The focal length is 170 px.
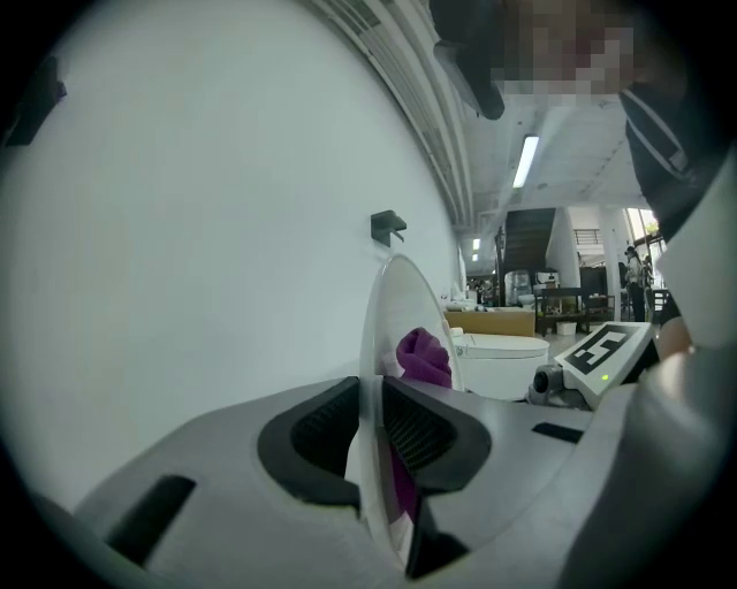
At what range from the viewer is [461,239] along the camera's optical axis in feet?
15.04

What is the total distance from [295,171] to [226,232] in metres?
0.25

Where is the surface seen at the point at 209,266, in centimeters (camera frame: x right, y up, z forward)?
(-26.9, 4.8, 23.1)

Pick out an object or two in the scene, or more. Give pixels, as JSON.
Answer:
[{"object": "raised lid", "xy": [399, 301]}, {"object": "cloth", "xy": [424, 358]}]

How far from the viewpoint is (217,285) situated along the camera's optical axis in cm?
24.3

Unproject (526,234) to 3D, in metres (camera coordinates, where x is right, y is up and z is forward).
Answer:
(3.945, 1.513, 3.328)

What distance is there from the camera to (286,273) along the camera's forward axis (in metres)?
0.36

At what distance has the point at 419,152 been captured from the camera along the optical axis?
167.3cm

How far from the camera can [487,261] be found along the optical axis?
5.29m

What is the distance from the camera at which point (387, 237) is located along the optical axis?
0.79 meters

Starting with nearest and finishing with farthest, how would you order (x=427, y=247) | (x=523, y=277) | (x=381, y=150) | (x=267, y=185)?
(x=267, y=185) → (x=381, y=150) → (x=427, y=247) → (x=523, y=277)

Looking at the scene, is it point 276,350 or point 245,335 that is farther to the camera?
point 276,350

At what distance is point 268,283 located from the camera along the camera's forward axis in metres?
0.33

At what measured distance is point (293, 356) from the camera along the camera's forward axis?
1.180ft

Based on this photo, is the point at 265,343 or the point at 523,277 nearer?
the point at 265,343

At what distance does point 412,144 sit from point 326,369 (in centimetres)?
213.3

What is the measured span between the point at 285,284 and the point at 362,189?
0.51 metres

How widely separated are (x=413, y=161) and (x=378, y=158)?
2.897 feet
